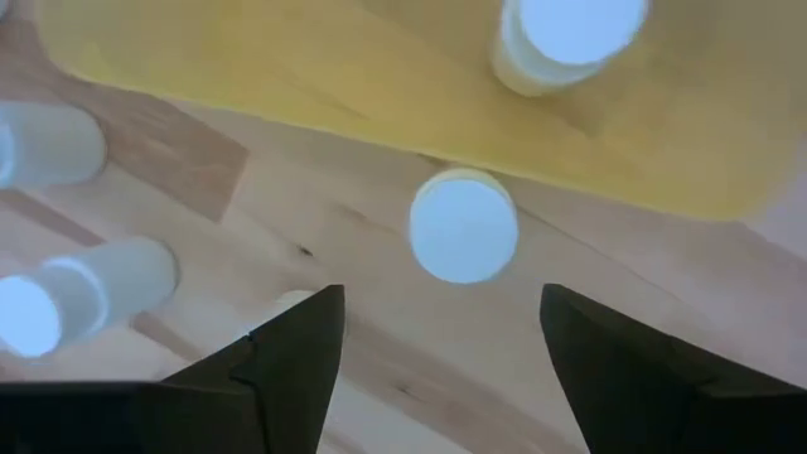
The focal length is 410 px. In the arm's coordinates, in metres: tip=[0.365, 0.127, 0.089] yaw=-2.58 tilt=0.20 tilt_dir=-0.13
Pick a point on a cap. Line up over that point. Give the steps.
Cap: at (463, 222)
Going straight down, the gripper lands at: (451, 264)
Offset right in the picture ≈ 0.003 m
Offset up in the picture ≈ 0.015 m
Picture right, in the arm's axes = (cos(yaw), sin(yaw)) = (cos(-2.58), sin(-2.58)) = (-0.846, -0.533)
Picture up, in the arm's axes = (-sin(yaw), cos(yaw)) = (0.533, -0.846)
Move = offset right × picture right + offset up × picture up = 0.003 × (-0.846, -0.533) + 0.015 × (0.533, -0.846) = (0.005, -0.014) m
Target = tip + move = (0.365, 0.127) + (0.005, -0.014) = (0.370, 0.113) m
Distance to move = √(0.005² + (-0.014)²) = 0.015 m
Lined up before moving (within 0.02 m)? 0.015 < 0.02, so yes
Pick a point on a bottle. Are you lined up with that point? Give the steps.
Bottle: at (91, 288)
Going straight down, the gripper lands at: (451, 264)
Offset right in the picture ≈ -0.159 m
Offset up in the picture ≈ -0.024 m
Picture right, in the arm's axes = (cos(yaw), sin(yaw)) = (cos(-2.58), sin(-2.58)) = (-0.846, -0.533)
Picture up, in the arm's axes = (-sin(yaw), cos(yaw)) = (0.533, -0.846)
Move = offset right × picture right + offset up × picture up = -0.159 × (-0.846, -0.533) + (-0.024) × (0.533, -0.846) = (0.122, 0.105) m
Target = tip + move = (0.365, 0.127) + (0.122, 0.105) = (0.487, 0.232) m
Distance to move = √(0.122² + 0.105²) = 0.161 m
Lined up (within 0.02 m)? 0.161 ≥ 0.02, so no
